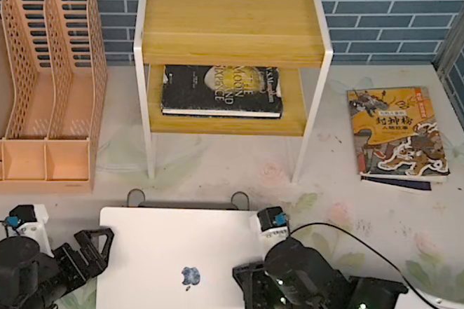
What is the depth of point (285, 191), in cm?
102.1
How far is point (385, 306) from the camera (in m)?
0.59
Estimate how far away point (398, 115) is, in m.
1.11
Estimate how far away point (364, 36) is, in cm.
122.1
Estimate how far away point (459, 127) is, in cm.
113.3
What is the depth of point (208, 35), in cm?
81.3
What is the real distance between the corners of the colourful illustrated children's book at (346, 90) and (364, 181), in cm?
23.5
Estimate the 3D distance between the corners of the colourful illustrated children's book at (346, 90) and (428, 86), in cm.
17.4
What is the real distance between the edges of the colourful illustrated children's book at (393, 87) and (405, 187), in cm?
23.7
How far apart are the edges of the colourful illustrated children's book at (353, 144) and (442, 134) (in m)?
0.18
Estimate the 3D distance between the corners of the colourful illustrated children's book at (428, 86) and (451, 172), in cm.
21.2
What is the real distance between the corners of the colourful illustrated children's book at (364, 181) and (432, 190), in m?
0.13
